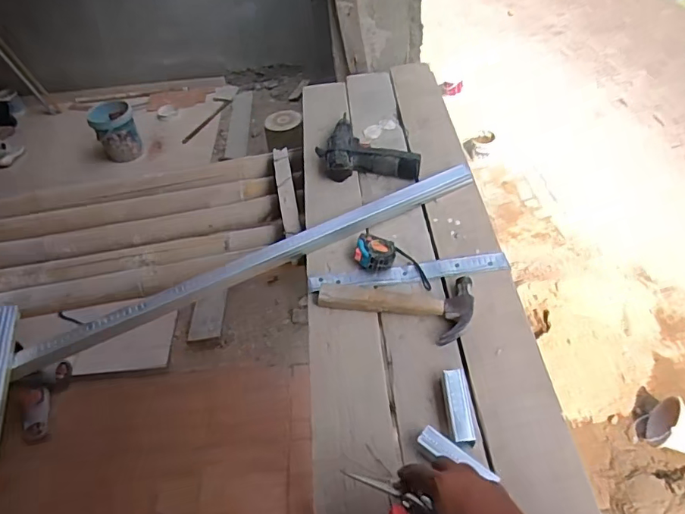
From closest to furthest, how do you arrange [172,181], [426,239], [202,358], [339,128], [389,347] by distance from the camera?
[389,347] < [426,239] < [339,128] < [172,181] < [202,358]

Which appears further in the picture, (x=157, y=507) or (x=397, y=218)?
(x=157, y=507)

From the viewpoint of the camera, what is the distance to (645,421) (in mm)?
2237

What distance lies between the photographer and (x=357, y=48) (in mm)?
1311

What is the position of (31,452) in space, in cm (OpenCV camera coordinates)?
(-132.6, 83.5, 212.3)

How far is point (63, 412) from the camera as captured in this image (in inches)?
89.07

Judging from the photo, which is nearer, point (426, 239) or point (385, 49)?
point (426, 239)

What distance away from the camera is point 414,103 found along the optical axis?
1.157m

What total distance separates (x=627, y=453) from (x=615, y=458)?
0.052 metres

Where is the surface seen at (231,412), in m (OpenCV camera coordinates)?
(-0.545, 0.765, 2.426)

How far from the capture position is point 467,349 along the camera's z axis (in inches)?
29.22

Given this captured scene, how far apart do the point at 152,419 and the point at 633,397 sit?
231.0 centimetres

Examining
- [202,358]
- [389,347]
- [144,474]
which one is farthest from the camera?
[202,358]

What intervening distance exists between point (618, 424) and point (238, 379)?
181.7cm

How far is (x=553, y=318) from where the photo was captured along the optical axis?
244.5cm

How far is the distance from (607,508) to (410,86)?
1.946 meters

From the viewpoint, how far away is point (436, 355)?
0.742 metres

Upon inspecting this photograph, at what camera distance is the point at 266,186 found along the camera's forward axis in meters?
1.131

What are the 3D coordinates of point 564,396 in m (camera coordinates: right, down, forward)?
(1.083, 0.680, 2.368)

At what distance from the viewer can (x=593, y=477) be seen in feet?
7.204

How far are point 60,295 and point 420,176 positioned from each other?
768 mm

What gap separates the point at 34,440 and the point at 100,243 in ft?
5.086

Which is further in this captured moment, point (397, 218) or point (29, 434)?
point (29, 434)
